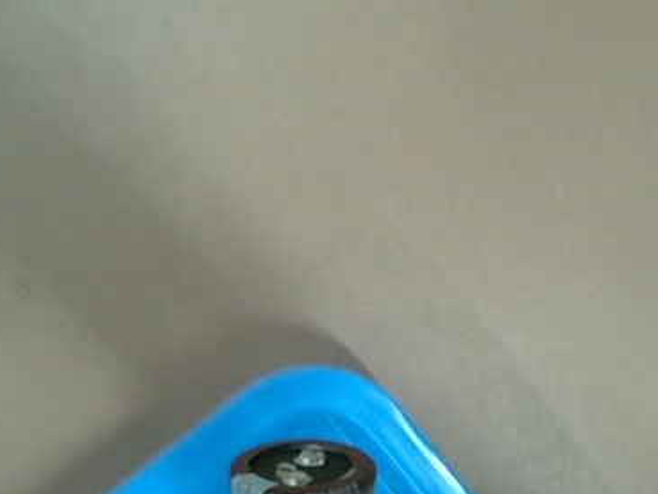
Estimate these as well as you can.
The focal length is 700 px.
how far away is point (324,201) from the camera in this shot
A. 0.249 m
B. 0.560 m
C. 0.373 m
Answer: A
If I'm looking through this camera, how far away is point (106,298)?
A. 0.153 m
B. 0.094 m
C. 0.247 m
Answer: C
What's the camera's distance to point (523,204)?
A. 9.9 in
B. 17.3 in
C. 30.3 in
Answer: A
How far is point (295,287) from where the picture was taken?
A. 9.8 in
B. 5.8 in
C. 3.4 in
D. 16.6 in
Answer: A
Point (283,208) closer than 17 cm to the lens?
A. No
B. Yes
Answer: A
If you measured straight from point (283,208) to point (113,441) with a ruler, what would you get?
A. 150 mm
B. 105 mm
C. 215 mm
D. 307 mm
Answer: B
